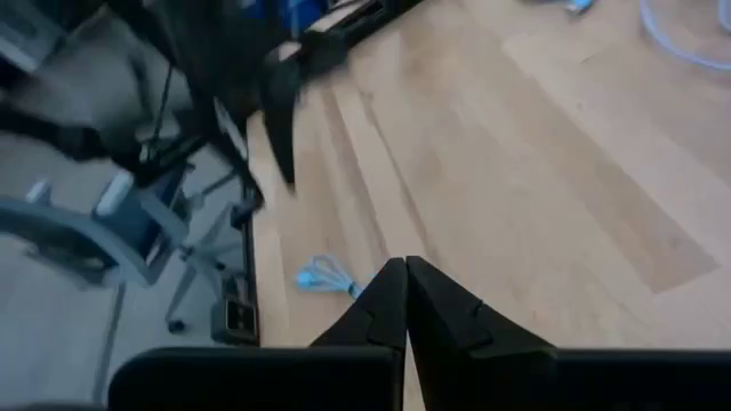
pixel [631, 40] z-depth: 15.5 in.
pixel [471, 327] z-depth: 2.5 in.
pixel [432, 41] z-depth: 22.0 in.
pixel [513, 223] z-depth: 14.1 in.
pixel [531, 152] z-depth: 15.2 in.
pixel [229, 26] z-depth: 9.2 in.
